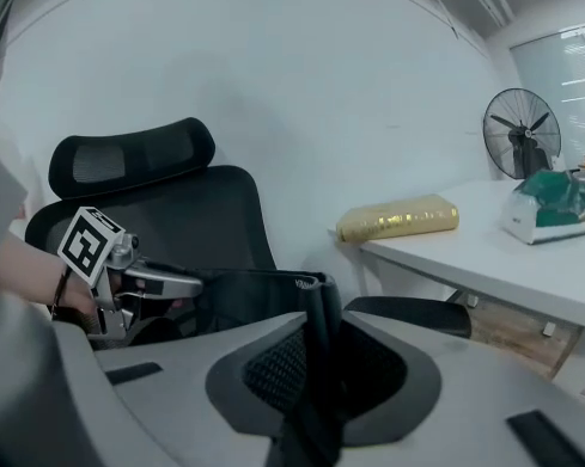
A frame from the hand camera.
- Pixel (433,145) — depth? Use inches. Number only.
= 27.2
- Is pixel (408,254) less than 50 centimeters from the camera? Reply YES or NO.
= YES.
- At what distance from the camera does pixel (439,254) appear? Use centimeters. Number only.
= 19.3
